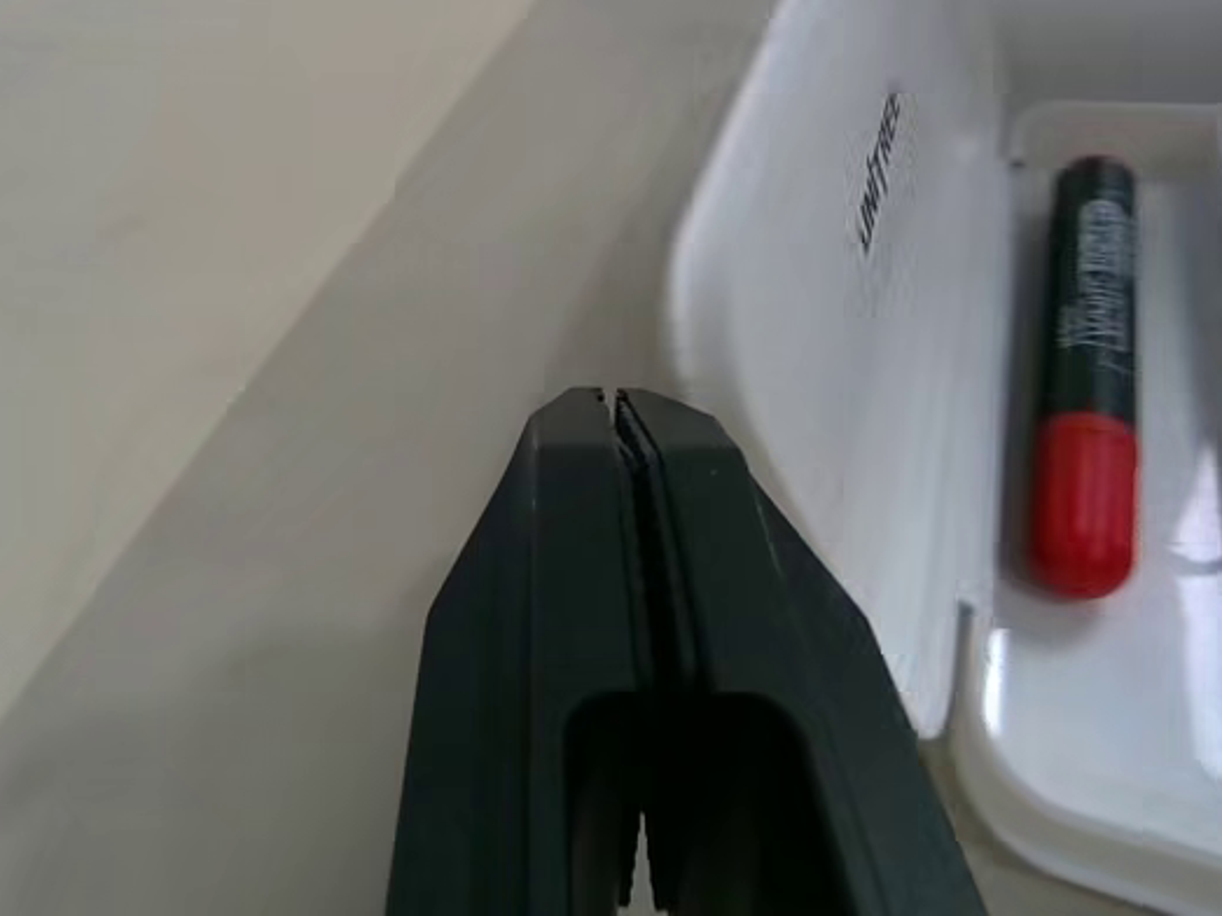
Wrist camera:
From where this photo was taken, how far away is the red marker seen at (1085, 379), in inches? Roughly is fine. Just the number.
7

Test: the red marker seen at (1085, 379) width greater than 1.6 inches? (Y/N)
N

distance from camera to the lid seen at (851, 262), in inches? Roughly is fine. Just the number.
6

